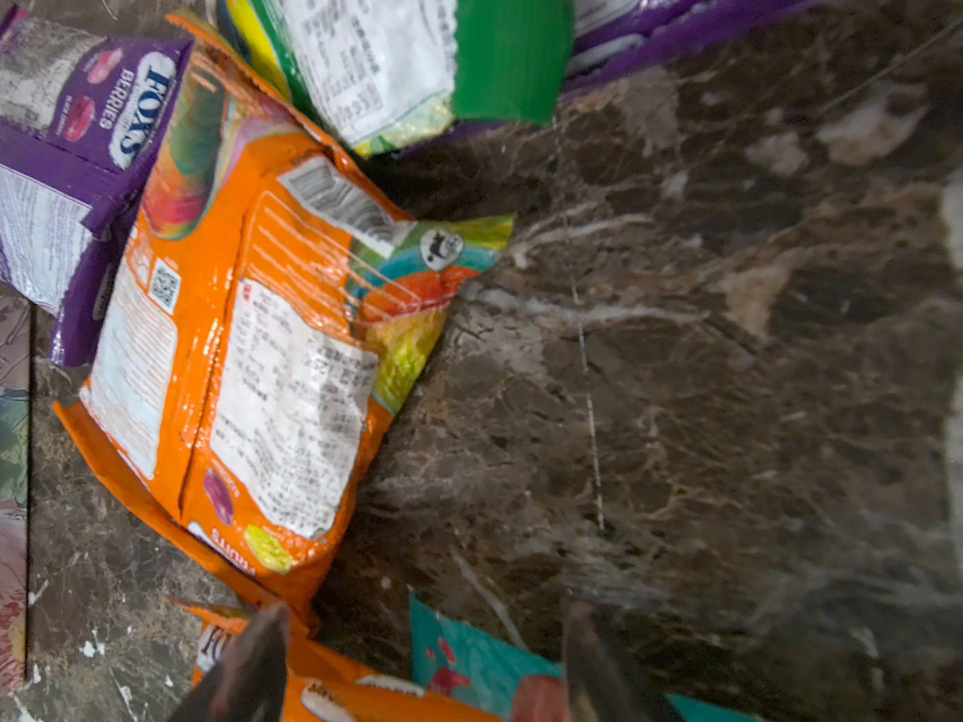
1. In standard pixel coordinates, does the purple packet at pixel (61, 172) have a smaller x-coordinate than the orange packet at pixel (248, 361)?
a: no
b: yes
b
2. One person says the purple packet at pixel (61, 172) is left of the orange packet at pixel (248, 361) in the camera view; another says right. Which word did the mistaken person use: right or left?
a: right
b: left
a
3. If you crop this photo a little at a time from the bottom edge, which of the orange packet at pixel (248, 361) or the purple packet at pixel (61, 172) gets cut off first?
a: the purple packet
b: the orange packet
b
4. Were the photo printed and hung upside down on a wall, which of the orange packet at pixel (248, 361) or the purple packet at pixel (61, 172) would be seen nearer the floor?
a: the purple packet
b: the orange packet
a
